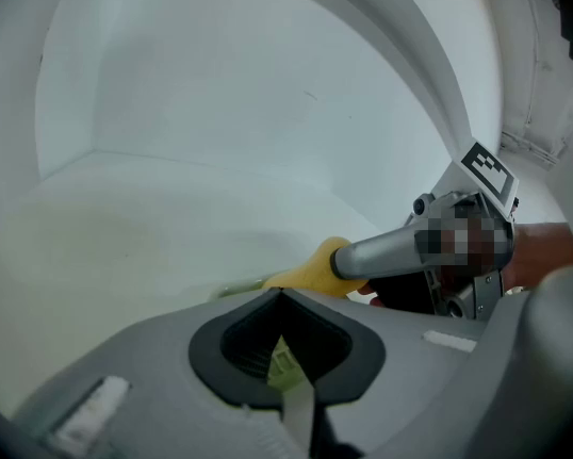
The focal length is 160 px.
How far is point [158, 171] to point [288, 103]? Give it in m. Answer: Straight line: 0.386 metres.
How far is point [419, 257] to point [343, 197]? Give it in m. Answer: Straight line: 0.651 metres.
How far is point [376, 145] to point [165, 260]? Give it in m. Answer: Straight line: 0.784 metres.
